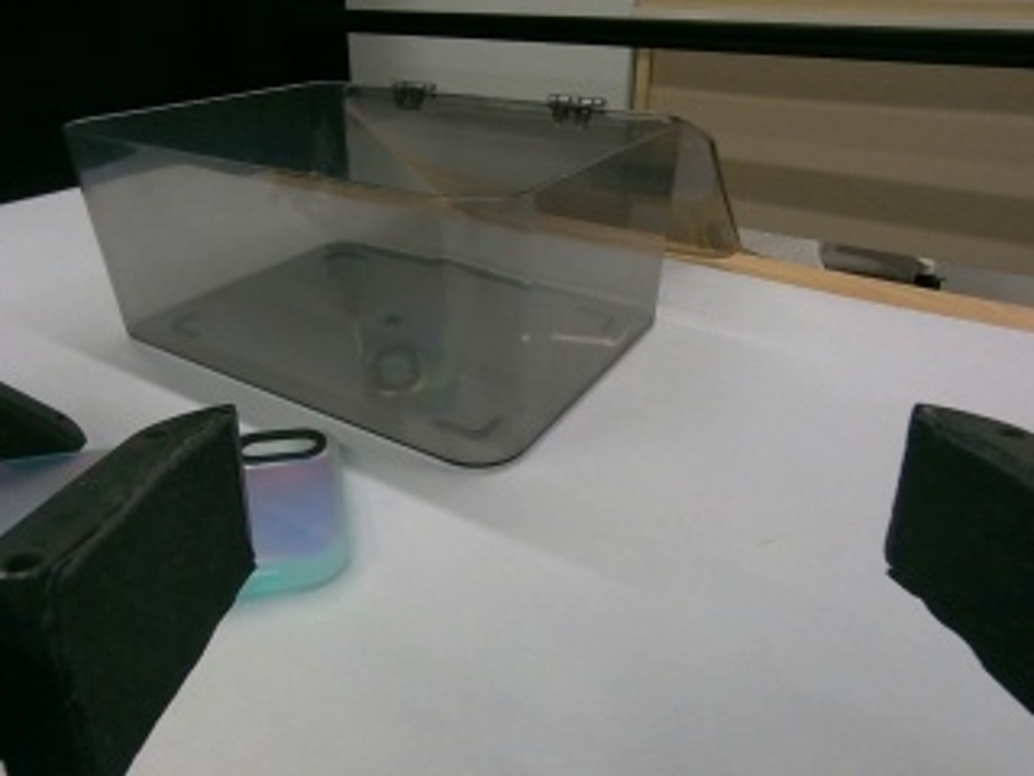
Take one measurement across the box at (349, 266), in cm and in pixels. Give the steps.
Real size ≈ 25.0 cm
Edges: (101, 245), (655, 292)
Size in the image = √((655 - 101)² + (292 - 245)²) = 556 px
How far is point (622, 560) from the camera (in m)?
0.214
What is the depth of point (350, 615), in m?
0.196
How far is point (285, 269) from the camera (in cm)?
25.3
